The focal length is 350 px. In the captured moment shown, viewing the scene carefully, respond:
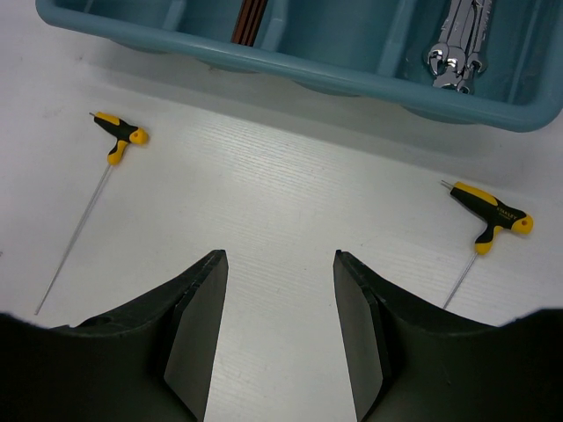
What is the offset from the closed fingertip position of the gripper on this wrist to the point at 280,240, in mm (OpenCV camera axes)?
(2, 12, 220)

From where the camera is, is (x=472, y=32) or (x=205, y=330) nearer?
(x=205, y=330)

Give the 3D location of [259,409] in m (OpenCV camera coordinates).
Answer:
(-0.019, 0.200, 0.345)

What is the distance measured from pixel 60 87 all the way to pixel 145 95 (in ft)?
0.424

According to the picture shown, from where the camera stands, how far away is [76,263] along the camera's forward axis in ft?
1.342

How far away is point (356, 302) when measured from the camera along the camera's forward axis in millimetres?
102

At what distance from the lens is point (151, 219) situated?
0.400 meters

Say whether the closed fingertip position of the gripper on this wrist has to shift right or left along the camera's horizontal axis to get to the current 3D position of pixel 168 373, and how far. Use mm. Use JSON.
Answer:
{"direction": "left", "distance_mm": 25}

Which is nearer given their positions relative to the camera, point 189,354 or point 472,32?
point 189,354

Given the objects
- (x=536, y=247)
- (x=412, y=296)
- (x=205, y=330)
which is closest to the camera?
(x=412, y=296)

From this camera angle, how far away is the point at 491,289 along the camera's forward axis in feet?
1.064

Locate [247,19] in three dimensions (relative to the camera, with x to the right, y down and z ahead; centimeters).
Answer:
(-3.6, -22.4, 40.6)

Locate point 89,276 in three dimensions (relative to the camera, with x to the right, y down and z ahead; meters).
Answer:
(-0.222, 0.078, 0.403)

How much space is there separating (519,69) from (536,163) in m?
0.093

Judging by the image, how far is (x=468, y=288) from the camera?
32.8cm

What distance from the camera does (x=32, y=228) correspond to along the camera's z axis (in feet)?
1.404

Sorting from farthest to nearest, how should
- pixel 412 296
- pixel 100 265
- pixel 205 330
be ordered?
1. pixel 100 265
2. pixel 205 330
3. pixel 412 296

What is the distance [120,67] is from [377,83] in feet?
1.101

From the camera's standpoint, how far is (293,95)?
394 millimetres

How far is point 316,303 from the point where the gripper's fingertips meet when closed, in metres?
0.220

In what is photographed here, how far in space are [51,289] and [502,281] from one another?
0.491m

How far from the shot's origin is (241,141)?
39.6 centimetres

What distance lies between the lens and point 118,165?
0.420 m

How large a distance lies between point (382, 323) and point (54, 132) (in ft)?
1.640

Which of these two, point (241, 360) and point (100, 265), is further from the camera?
point (100, 265)

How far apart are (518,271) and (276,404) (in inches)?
10.49

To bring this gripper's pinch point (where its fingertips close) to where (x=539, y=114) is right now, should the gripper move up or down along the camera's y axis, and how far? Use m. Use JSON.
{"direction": "up", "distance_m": 0.092}
